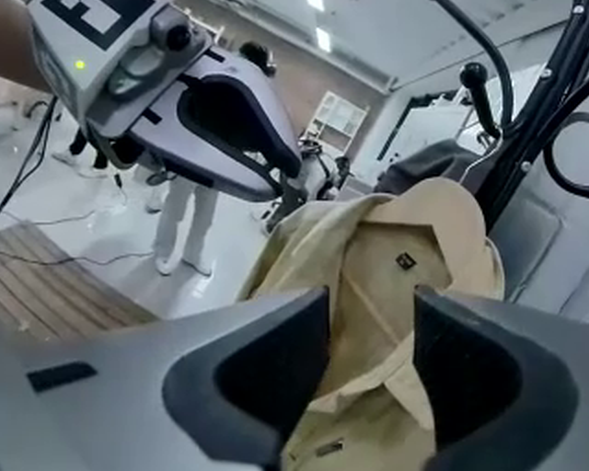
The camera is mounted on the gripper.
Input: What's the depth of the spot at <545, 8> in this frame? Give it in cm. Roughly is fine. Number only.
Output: 79
